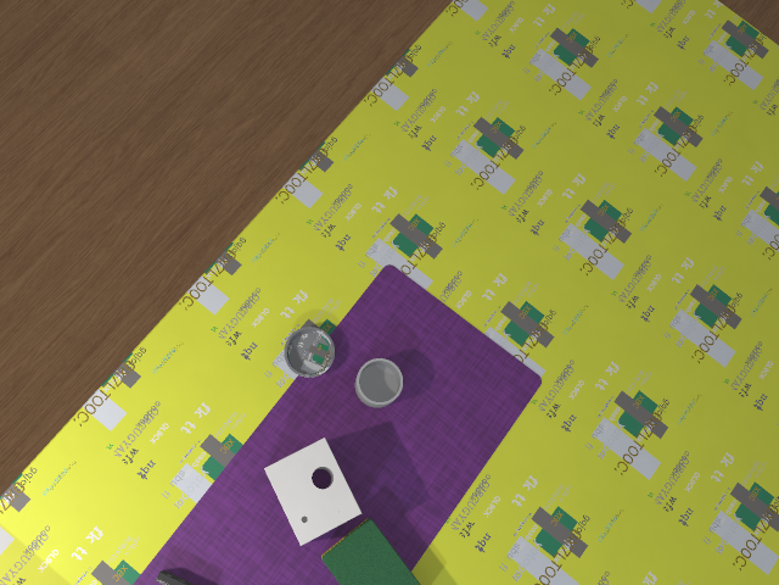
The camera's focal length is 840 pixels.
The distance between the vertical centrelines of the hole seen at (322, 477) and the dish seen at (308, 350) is 15.5 centimeters.
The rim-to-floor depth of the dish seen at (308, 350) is 1.4 centimeters.
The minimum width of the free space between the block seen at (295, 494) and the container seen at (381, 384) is 6.9 centimeters.
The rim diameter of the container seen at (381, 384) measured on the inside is 5.1 centimeters.
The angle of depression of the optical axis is 75 deg.
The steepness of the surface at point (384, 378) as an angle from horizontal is 0 deg.
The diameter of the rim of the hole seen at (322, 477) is 2.5 centimeters.
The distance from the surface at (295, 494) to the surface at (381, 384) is 18.2 centimeters.
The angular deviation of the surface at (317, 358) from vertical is 90 deg.
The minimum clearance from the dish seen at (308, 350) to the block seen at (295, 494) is 7.9 centimeters.
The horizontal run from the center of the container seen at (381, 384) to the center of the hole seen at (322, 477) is 13.5 centimeters.
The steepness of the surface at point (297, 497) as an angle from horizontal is 0 deg.
